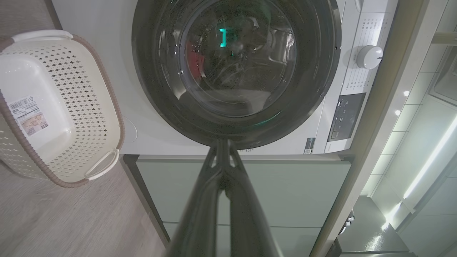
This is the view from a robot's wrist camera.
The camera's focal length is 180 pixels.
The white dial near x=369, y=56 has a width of 0.059 meters.
